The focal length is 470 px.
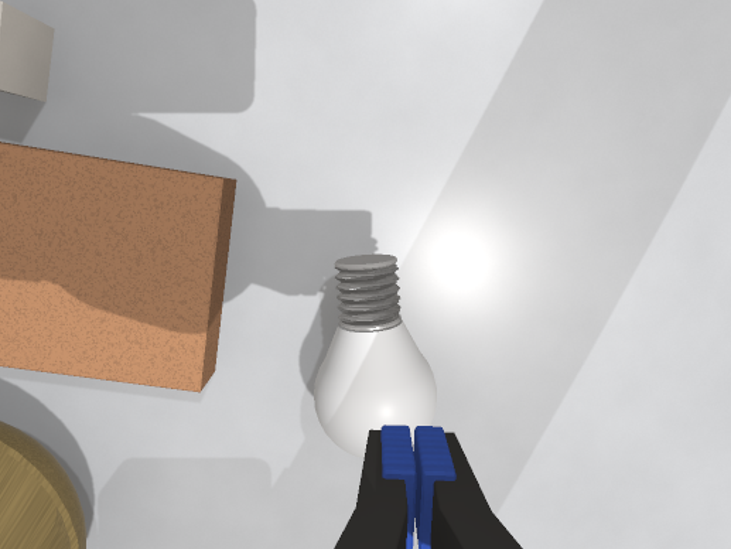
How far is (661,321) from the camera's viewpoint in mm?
224

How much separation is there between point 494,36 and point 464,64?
1.7cm

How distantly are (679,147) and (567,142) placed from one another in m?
0.051

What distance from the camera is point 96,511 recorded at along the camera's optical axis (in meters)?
0.232

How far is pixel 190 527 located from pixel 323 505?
6.6 centimetres

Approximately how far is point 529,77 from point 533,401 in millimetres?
149

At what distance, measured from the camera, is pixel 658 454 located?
0.779ft

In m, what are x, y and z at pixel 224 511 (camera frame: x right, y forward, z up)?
(-0.069, 0.234, -0.116)

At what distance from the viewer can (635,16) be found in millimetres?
197

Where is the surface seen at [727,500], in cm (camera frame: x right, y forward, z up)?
(18.5, 24.4, -11.5)

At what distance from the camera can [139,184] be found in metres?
0.180

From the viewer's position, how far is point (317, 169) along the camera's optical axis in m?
0.205

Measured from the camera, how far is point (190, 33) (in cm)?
19.2

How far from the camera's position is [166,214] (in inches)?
7.18
